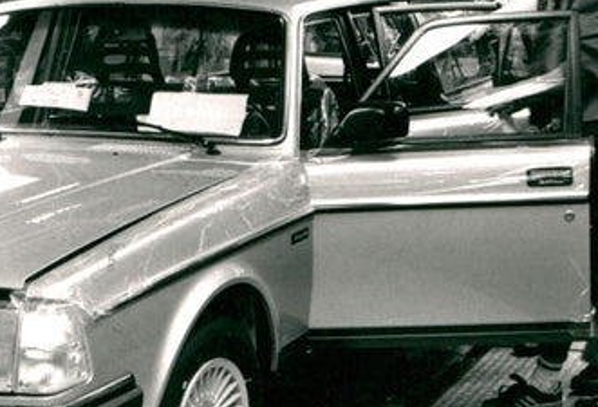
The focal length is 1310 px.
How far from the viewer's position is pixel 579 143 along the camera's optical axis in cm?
458

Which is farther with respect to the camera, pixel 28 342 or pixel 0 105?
pixel 0 105

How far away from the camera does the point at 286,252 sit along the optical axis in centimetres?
424

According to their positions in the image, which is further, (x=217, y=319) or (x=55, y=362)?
(x=217, y=319)

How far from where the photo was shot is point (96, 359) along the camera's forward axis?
10.7 ft

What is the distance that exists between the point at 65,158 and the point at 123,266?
1.05m

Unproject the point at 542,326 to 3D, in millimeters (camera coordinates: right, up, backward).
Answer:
(833, -418, -4587)

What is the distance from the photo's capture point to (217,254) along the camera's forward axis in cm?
379

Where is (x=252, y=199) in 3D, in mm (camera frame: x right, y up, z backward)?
(-146, 12, -4052)

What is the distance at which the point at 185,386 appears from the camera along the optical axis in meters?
3.68

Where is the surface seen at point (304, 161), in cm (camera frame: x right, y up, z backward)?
(2, 14, -442)

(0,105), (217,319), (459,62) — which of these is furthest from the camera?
(459,62)

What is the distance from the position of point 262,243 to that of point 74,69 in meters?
1.15

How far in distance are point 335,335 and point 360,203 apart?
46cm

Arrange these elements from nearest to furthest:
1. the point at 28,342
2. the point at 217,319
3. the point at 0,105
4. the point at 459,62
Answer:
1. the point at 28,342
2. the point at 217,319
3. the point at 0,105
4. the point at 459,62

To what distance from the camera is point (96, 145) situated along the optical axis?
176 inches

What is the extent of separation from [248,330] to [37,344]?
3.24ft

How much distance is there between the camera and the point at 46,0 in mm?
4962

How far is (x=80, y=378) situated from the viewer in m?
3.23

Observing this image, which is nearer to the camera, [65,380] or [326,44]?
[65,380]

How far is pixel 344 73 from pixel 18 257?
6.95ft

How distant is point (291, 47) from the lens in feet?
14.8

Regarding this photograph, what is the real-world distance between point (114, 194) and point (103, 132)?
694 millimetres
